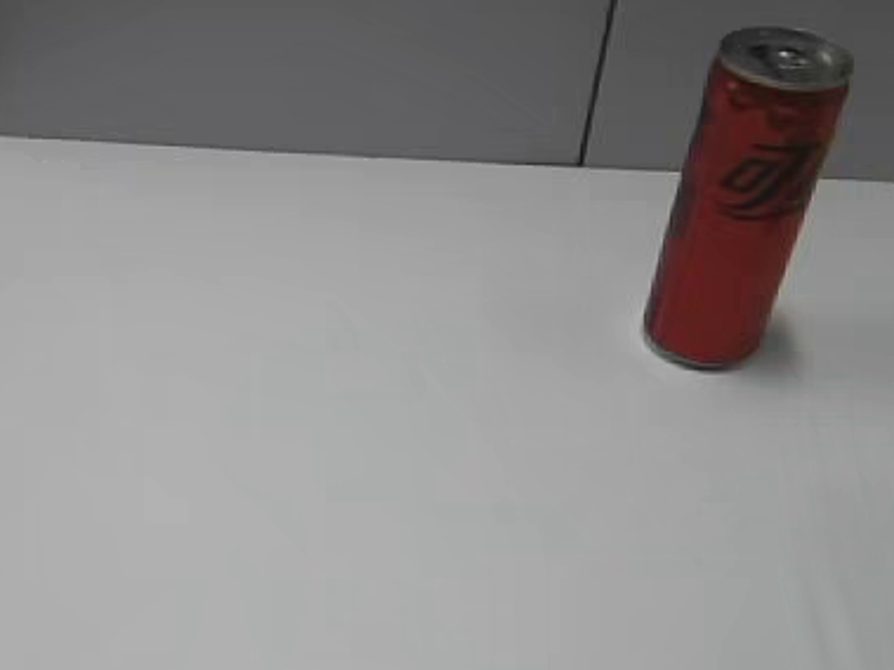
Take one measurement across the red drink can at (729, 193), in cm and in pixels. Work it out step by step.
Physical size: about 5.2 cm
Edge pixels: (681, 178), (802, 216)
Size in the image = sqrt((802 - 681)^2 + (216 - 178)^2) = 127 px
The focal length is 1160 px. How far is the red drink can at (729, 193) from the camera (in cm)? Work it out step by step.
Depth = focal length * physical size / size in the image = 1160 * 5.2 / 127 = 47.5 cm
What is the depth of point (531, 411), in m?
0.520
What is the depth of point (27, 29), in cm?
62.9
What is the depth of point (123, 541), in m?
0.460
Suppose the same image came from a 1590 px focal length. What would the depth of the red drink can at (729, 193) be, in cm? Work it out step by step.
Depth = focal length * physical size / size in the image = 1590 * 5.2 / 127 = 65.1 cm
